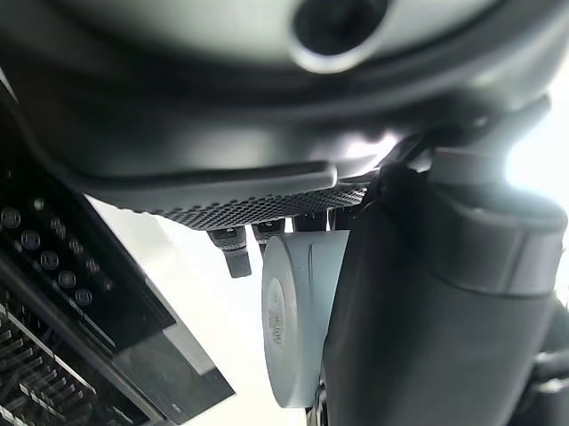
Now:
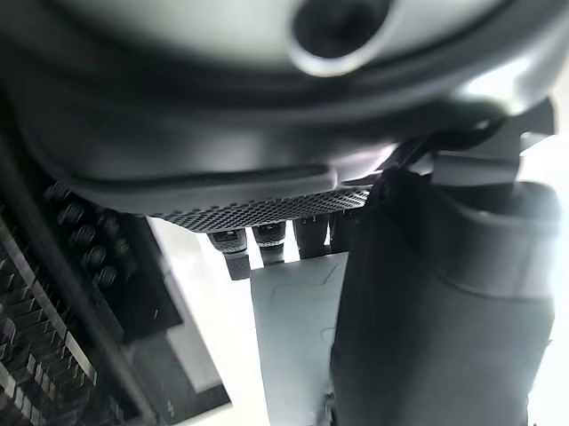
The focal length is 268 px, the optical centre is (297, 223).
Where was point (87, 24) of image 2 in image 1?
on the gripper
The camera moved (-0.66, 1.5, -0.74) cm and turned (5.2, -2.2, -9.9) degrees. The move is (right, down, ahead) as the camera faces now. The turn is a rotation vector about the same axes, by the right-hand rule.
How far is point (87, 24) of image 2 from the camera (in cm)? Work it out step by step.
Match in image 1: it moves with the camera, so can't triangulate
Depth by eye ≈ 4.2 cm
